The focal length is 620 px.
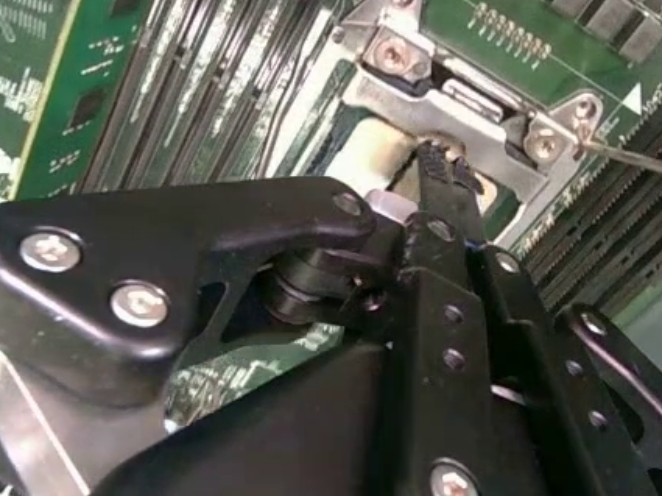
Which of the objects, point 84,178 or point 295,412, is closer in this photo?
point 295,412

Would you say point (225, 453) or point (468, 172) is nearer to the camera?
point (225, 453)

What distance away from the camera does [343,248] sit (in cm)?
10.7

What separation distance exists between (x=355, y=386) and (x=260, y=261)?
0.028 meters

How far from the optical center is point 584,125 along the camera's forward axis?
155 millimetres

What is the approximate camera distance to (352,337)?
111 millimetres

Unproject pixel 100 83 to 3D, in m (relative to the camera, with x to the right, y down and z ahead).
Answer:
(-0.053, -0.038, 0.146)

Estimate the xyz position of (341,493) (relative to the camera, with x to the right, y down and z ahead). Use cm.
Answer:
(0.1, 2.5, 6.5)

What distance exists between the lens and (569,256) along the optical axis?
0.588 ft

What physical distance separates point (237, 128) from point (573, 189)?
0.309ft

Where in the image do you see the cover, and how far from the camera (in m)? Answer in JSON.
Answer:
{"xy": [440, 102], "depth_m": 0.149}

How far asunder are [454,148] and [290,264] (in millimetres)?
69

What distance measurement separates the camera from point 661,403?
10.1 cm

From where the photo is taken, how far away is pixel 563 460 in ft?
0.250

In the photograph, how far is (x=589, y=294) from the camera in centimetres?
18.7

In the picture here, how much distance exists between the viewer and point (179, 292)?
0.076 m

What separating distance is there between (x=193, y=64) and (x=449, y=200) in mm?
72
